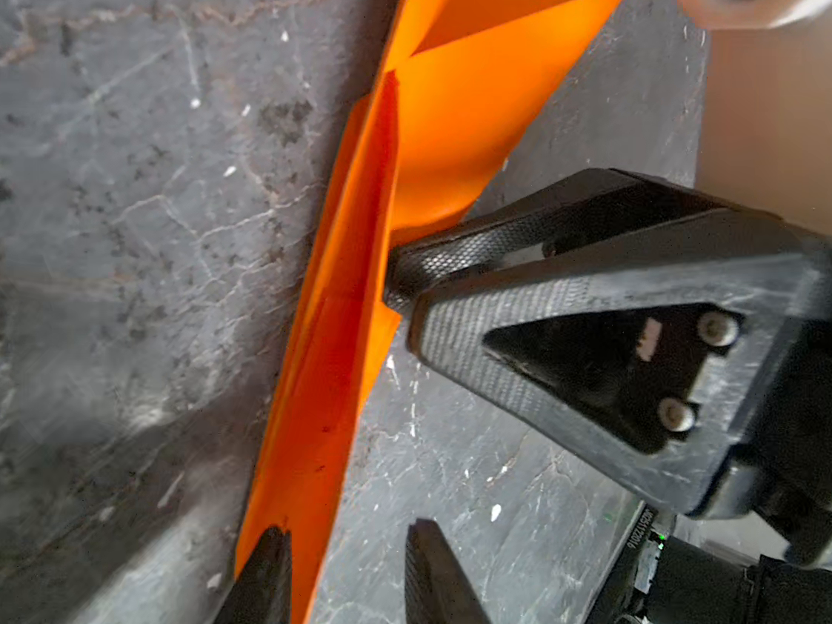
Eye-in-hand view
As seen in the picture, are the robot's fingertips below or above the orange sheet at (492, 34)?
below
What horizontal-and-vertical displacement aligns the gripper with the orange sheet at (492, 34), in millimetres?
right 38 mm; up 82 mm
